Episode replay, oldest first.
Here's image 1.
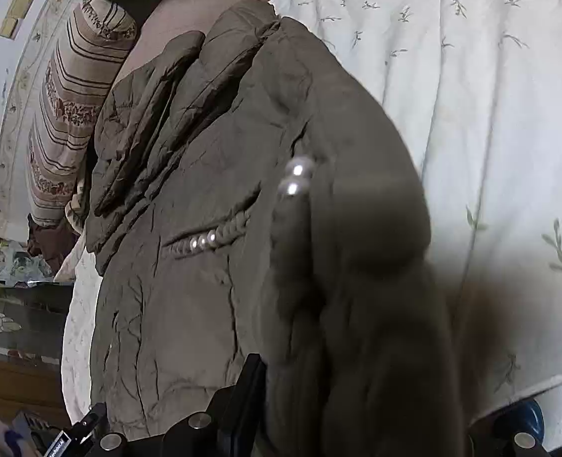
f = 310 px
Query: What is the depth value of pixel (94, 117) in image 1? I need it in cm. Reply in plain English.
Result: The camera is separated from pixel (94, 117) in image 1 by 71.4 cm.
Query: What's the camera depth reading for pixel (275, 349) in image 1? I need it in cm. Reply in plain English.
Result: The range from the camera to pixel (275, 349) in image 1 is 8.8 cm.
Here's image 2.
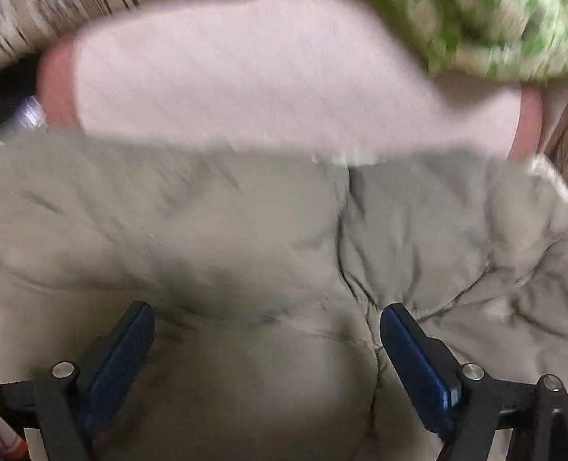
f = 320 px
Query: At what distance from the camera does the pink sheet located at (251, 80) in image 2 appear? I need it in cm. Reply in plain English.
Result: The distance between the lens and the pink sheet located at (251, 80) in image 2 is 32.2 cm.
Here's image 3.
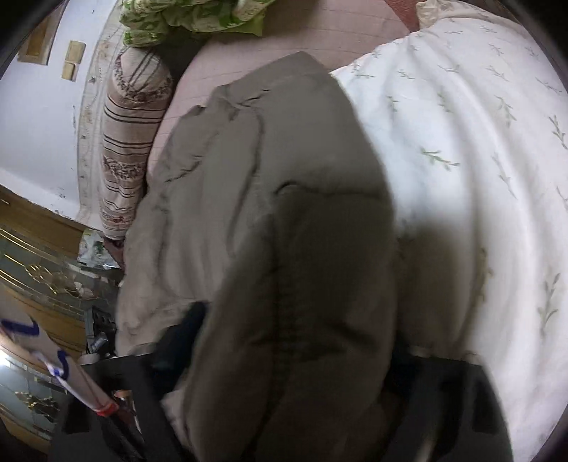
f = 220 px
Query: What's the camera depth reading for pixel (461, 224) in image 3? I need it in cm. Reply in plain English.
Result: The estimated depth of pixel (461, 224) in image 3 from the camera is 8.5 cm.
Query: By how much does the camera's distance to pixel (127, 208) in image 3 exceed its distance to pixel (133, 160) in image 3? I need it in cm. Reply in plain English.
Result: From the viewpoint, pixel (127, 208) in image 3 is farther than pixel (133, 160) in image 3 by approximately 16.0 cm.
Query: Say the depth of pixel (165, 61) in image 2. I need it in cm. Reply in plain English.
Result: From where the picture was taken, pixel (165, 61) in image 2 is about 30.4 cm away.
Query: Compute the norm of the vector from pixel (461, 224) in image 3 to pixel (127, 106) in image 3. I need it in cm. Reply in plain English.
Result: From pixel (461, 224) in image 3 to pixel (127, 106) in image 3 it is 56.4 cm.
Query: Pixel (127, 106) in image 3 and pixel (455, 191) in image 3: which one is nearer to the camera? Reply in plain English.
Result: Pixel (127, 106) in image 3 and pixel (455, 191) in image 3 differ in depth, and the closer of them is pixel (455, 191) in image 3.
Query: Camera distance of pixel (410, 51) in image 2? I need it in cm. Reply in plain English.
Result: Along the camera's viewing axis, pixel (410, 51) in image 2 is 32.2 cm out.
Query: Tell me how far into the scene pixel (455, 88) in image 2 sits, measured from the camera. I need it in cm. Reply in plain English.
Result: Measured from the camera, pixel (455, 88) in image 2 is 33.8 cm away.
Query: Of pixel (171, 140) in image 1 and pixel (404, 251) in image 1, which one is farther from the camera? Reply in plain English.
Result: Checking pixel (404, 251) in image 1 against pixel (171, 140) in image 1, the farther from the camera turns out to be pixel (171, 140) in image 1.
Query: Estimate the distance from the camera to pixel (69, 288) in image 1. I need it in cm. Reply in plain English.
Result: The camera's distance to pixel (69, 288) in image 1 comes out to 121.0 cm.
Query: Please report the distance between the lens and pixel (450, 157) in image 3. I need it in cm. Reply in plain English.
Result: Pixel (450, 157) in image 3 has a depth from the camera of 9.5 cm.
